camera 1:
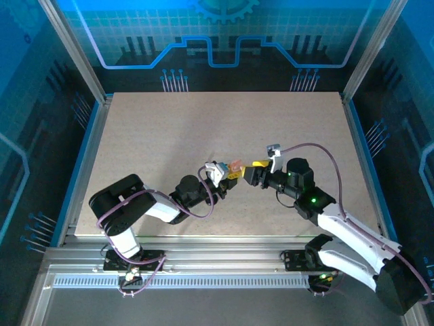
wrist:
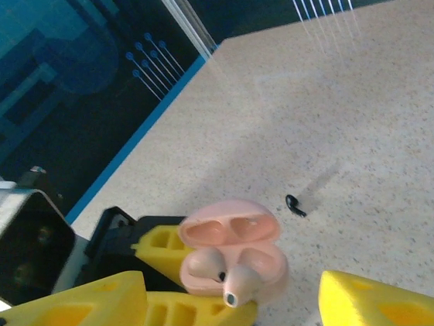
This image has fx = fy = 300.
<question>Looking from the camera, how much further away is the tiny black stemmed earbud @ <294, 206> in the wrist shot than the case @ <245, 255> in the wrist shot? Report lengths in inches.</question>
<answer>8.4</answer>
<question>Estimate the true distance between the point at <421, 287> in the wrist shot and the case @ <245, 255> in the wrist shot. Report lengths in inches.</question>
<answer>7.3</answer>
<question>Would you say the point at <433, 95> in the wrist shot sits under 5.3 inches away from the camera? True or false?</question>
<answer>False.</answer>
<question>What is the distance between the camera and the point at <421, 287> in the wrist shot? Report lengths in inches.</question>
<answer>9.0</answer>
